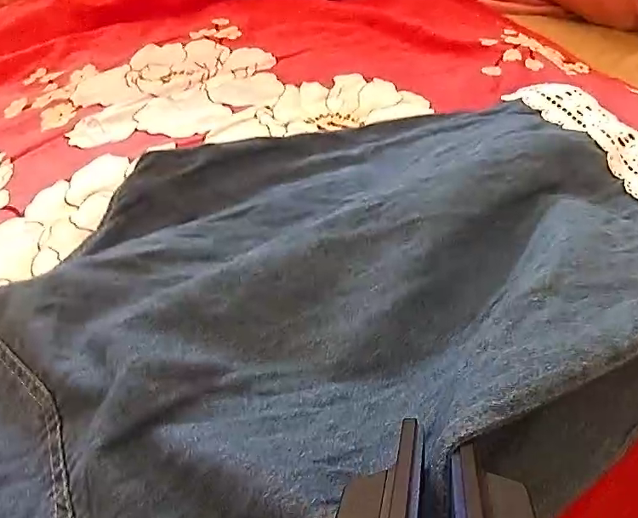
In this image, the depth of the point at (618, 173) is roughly 248mm.
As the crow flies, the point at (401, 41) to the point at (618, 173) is 259mm.
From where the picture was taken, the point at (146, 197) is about 226mm away.
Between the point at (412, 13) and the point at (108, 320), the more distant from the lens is the point at (412, 13).
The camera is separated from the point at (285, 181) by 255mm.
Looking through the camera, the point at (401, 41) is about 440mm away.
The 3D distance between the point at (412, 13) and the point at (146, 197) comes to 376mm.
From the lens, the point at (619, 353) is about 136mm away.
